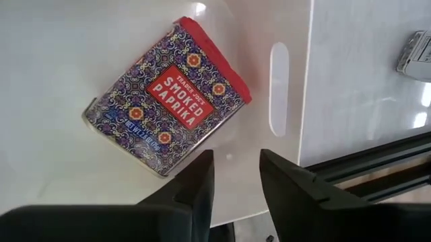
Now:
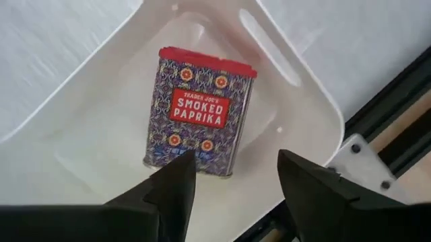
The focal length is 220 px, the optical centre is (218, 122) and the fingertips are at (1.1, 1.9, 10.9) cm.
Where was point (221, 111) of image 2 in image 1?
[199, 114]
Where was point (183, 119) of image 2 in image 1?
[159, 99]
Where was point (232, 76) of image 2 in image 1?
[231, 91]
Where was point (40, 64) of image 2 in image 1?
out of view
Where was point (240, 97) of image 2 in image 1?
[225, 113]
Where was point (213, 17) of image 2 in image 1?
[240, 20]
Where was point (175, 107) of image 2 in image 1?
[159, 83]
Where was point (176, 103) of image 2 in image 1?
[164, 79]
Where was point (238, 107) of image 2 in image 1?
[216, 121]
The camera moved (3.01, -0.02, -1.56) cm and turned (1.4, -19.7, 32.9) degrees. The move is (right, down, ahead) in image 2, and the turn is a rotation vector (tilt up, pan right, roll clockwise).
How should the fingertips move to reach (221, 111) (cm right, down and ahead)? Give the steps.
In image 1: (199, 114)
Lens distortion: small
Without the rotation = (199, 114) rotated by (-1.4, 19.7, -32.9) degrees = (272, 109)
Shift in x = 272 - 221 = 51 px
Pixels from centre = 272 - 218 = 54 px
Depth = (focal length * move right - pixels from centre * move ahead) / shift = (220 * 3.01 - 54 * (-1.56)) / 51 = (662.2 - (-84.24)) / 51 = 746.44 / 51 = 14.6 cm
Right of the camera = (x - centre x) * depth / focal length = (221 - 218) * 14.6 / 220 = 0.2 cm
Down from the camera = (y - centre y) * depth / focal length = (111 - 122) * 14.6 / 220 = -0.7 cm
Offset = (right, down, depth) - fingertips = (0.2, -0.7, 14.6) - (1.1, 1.9, 10.9) = (-0.9, -2.6, 3.7) cm
Between the fingers? no
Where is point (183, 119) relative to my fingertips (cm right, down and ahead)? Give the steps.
In image 1: (159, 99)
Lens distortion: small
Without the rotation = (159, 99) rotated by (-1.4, 19.7, -32.9) degrees = (231, 119)
Shift in x = 231 - 183 = 48 px
Pixels from centre = 231 - 218 = 13 px
Depth = (focal length * move right - pixels from centre * move ahead) / shift = (220 * 3.01 - 13 * (-1.56)) / 48 = (662.2 - (-20.28)) / 48 = 682.48 / 48 = 14.2 cm
Right of the camera = (x - centre x) * depth / focal length = (183 - 218) * 14.2 / 220 = -2.3 cm
Down from the camera = (y - centre y) * depth / focal length = (119 - 122) * 14.2 / 220 = -0.2 cm
Offset = (right, down, depth) - fingertips = (-2.3, -0.2, 14.2) - (1.1, 1.9, 10.9) = (-3.4, -2.1, 3.3) cm
Between the fingers? no
